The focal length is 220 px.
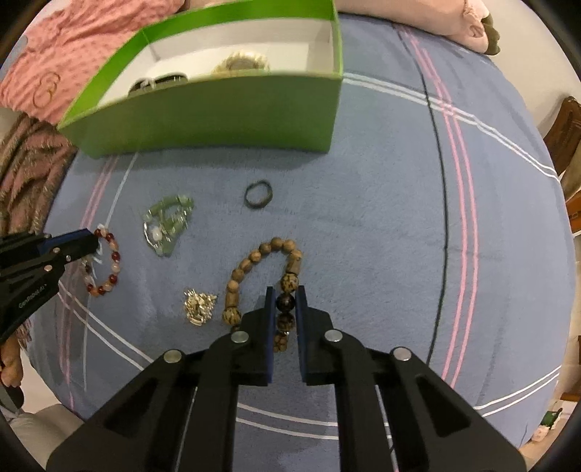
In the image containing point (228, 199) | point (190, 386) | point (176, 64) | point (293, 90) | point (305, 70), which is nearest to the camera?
point (190, 386)

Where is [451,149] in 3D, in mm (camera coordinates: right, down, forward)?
(160, -85, 162)

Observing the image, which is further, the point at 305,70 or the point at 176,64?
the point at 176,64

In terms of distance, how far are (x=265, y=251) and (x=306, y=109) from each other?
94mm

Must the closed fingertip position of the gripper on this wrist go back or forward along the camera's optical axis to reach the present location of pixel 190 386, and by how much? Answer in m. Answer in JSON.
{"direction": "back", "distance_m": 0.066}

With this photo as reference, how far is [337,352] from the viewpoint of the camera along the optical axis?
0.072 meters

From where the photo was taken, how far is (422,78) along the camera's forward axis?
191 millimetres

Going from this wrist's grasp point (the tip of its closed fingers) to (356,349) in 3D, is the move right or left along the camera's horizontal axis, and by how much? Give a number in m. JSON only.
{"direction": "right", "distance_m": 0.024}

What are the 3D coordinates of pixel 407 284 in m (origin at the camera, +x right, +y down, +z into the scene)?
(0.083, 0.032, 0.135)

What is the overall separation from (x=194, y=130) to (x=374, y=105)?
0.546ft

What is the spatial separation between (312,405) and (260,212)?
138 mm

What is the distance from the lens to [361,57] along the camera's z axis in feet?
0.662

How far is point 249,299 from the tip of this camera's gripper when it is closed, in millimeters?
27

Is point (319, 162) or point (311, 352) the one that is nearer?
point (311, 352)

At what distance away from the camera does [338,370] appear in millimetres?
65

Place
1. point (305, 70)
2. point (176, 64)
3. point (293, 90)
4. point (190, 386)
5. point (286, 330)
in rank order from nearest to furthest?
1. point (190, 386)
2. point (293, 90)
3. point (286, 330)
4. point (305, 70)
5. point (176, 64)

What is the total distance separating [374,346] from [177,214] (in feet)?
0.556

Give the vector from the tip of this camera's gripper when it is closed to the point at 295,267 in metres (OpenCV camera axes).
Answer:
(0.004, -0.018, 0.008)

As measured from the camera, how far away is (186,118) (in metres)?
0.134

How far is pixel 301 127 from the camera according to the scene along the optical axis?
0.459ft

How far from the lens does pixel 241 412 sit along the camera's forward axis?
11.7cm

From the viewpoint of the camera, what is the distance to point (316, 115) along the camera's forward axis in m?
0.126

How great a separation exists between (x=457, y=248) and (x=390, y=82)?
0.190 metres

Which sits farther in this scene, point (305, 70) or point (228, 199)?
point (305, 70)

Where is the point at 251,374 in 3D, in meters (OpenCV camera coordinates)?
(-0.012, 0.047, 0.065)

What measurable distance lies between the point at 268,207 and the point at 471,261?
0.552 feet

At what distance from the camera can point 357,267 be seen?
141 mm
